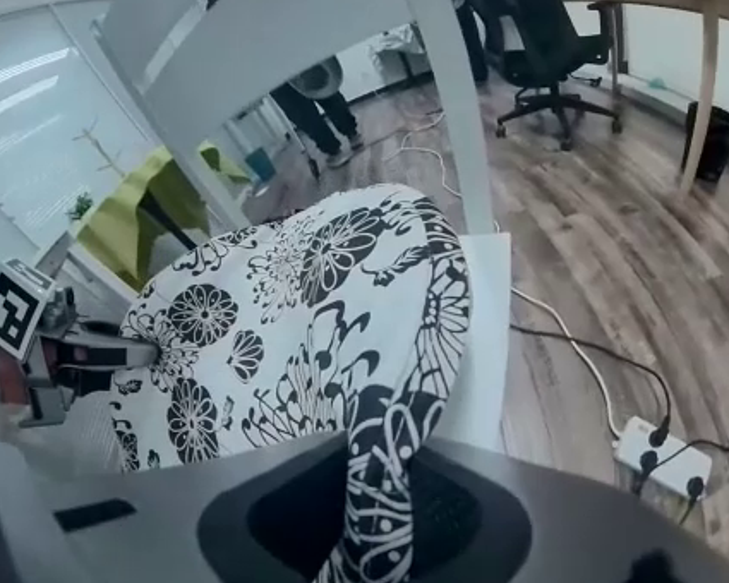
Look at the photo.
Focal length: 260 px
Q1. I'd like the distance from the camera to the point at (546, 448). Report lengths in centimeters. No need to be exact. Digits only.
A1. 43

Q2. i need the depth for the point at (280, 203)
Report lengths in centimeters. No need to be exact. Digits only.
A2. 189

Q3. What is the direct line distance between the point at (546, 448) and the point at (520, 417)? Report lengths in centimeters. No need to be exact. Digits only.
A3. 9

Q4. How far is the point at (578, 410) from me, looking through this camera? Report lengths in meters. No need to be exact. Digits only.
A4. 0.44

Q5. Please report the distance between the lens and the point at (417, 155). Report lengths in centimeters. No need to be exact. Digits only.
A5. 146

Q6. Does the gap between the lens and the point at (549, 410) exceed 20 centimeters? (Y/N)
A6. Y.

